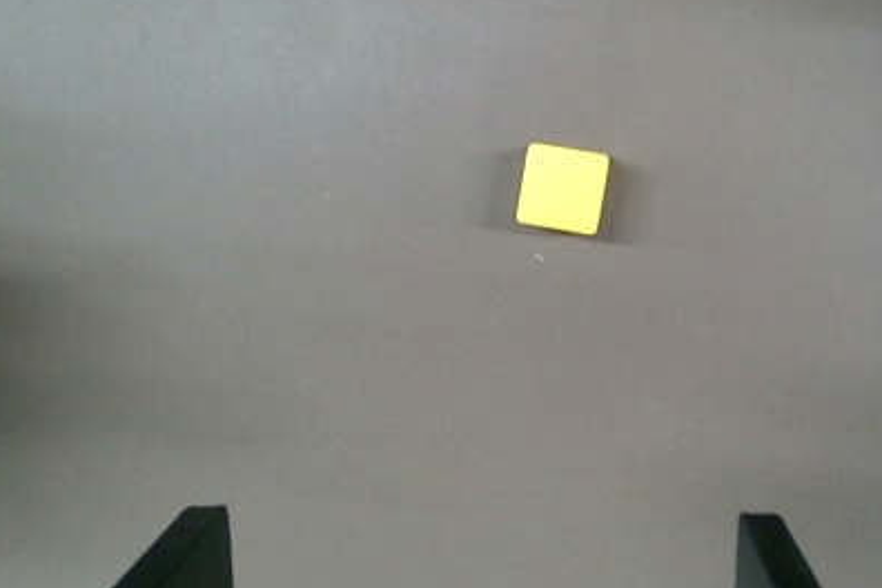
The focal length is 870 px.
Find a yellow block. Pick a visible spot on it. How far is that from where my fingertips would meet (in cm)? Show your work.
Where the fingertips would meet: at (492, 535), depth ~ 16.4 cm
Yellow block: at (566, 179), depth ~ 52.5 cm
Ahead = object depth - fingertip depth = 52.5 - 16.4 = 36.1 cm
Right of the fingertips ~ 2.1 cm
Down from the fingertips ~ -8.6 cm
Distance = sqrt(ahead**2 + right**2 + down**2) = sqrt(36.1**2 + 2.1**2 + (-8.6)**2) = 37.2 cm
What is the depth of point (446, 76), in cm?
57.2
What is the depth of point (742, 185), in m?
0.561
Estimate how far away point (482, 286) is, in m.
0.581
